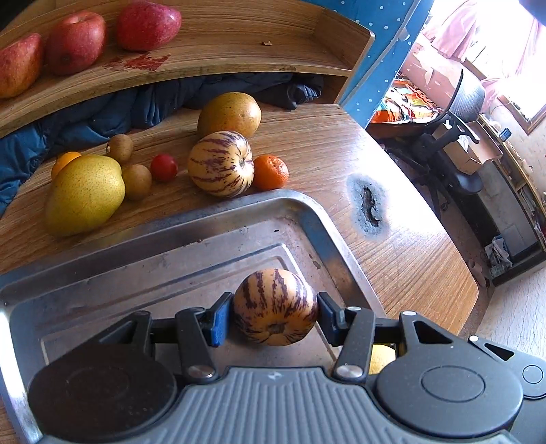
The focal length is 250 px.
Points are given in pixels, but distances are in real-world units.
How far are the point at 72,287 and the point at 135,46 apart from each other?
22.4 centimetres

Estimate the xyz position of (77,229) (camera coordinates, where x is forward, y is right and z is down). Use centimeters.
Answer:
(13.7, -13.7, -0.5)

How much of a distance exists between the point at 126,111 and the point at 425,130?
1.673m

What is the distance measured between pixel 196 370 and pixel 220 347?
101 millimetres

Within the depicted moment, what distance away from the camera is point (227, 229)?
193mm

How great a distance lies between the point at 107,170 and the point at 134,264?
0.225ft

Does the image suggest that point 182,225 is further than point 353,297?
No

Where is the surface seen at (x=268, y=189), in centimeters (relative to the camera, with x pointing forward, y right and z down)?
(21.2, -0.6, -3.9)

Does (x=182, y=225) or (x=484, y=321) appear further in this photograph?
(x=484, y=321)

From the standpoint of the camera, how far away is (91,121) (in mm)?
178

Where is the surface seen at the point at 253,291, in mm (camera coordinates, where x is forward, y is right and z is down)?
(122, -11, 28)

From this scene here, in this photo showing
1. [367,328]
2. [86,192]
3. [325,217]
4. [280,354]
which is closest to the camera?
[367,328]

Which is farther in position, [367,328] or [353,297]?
[353,297]

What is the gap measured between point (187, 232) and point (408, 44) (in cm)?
50.0

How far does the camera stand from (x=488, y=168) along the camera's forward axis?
1.518m

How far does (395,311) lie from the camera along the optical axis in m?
0.207

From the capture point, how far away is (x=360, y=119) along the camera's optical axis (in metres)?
0.506

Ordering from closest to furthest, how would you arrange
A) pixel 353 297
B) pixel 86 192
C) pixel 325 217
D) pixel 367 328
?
pixel 367 328
pixel 86 192
pixel 353 297
pixel 325 217

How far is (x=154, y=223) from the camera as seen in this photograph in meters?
0.165

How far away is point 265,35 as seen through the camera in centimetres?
27.2

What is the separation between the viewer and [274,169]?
0.206 meters

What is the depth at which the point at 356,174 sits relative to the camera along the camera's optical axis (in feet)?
0.919

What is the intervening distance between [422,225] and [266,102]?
0.252 meters
